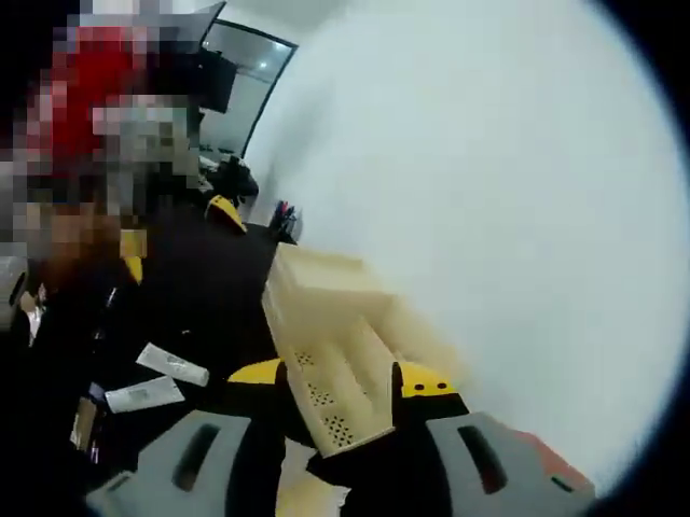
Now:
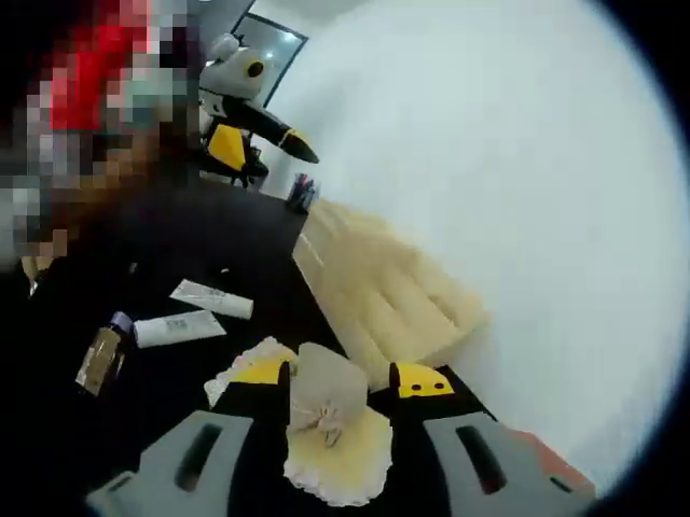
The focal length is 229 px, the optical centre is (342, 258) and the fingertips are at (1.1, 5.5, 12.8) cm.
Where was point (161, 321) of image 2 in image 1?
[125, 391]
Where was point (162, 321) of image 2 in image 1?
[126, 391]
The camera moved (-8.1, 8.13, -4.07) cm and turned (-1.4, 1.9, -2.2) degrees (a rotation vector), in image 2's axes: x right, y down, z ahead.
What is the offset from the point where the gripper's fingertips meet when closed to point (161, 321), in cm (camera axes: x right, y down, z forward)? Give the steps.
Match in image 1: (125, 391)
Lens distortion: too large to triangulate
Estimated depth ≈ 17.4 cm
Right of the camera ≈ -18.7 cm
Down from the camera ≈ 6.5 cm
Offset = (right, down, depth) - fingertips = (-18.7, 6.5, 17.4) - (1.1, 5.5, 12.8) = (-19.8, 1.0, 4.6) cm
Between the fingers? no
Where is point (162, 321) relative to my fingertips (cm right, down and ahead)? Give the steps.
Match in image 1: (126, 391)
Lens distortion: too large to triangulate
Estimated depth ≈ 17.6 cm
Right of the camera ≈ -18.8 cm
Down from the camera ≈ 6.6 cm
Offset = (right, down, depth) - fingertips = (-18.8, 6.6, 17.6) - (1.1, 5.5, 12.8) = (-19.9, 1.1, 4.8) cm
Between the fingers? no
